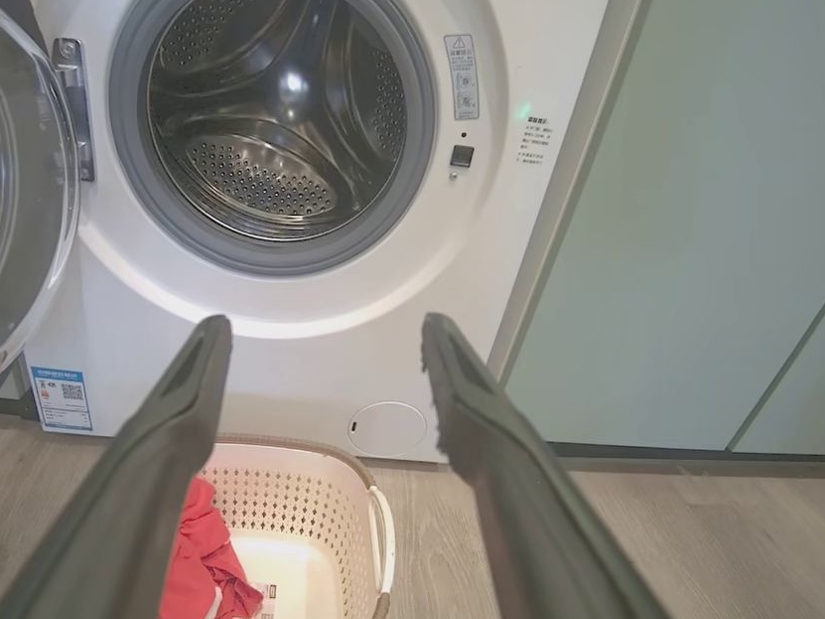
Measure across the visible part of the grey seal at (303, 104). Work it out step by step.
Physical size ≈ 33.0 cm
Endpoints: (108, 104), (436, 104)
Apparent size = 436 - 108 = 328 px
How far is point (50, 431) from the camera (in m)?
0.698
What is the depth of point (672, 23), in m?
0.456
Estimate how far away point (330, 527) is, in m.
0.597
